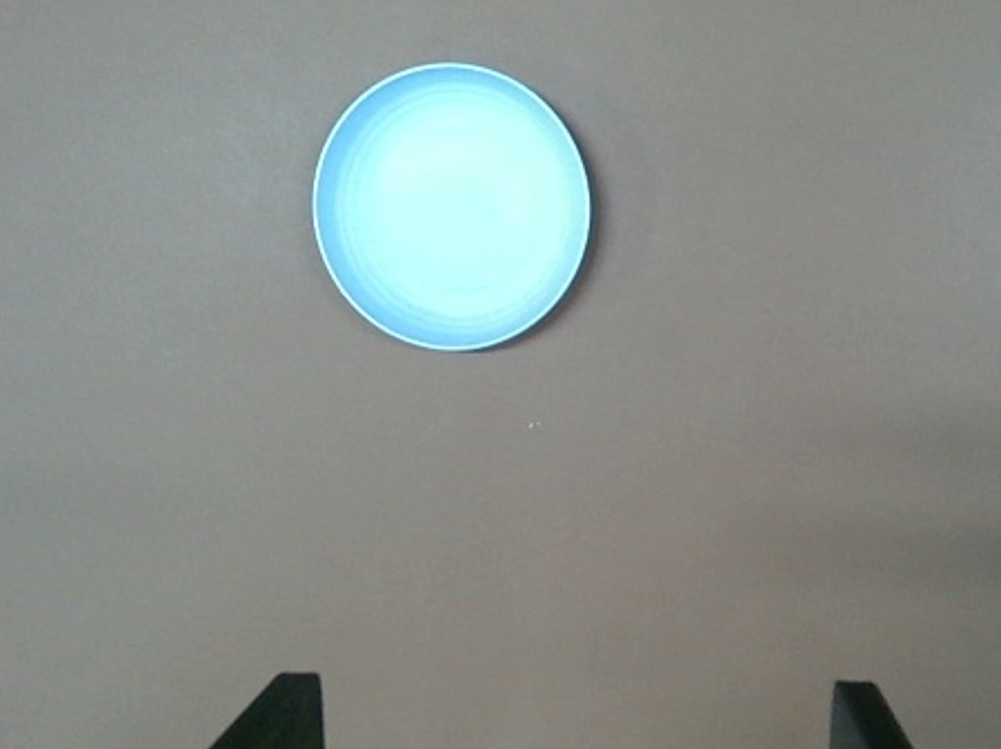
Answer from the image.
In the real world, how wide is the blue plate @ (450, 183) (centimeters)? -> 19.7 centimeters
Depth estimate for the blue plate @ (450, 183), please. Give it in centimeters. -> 62.2 centimeters
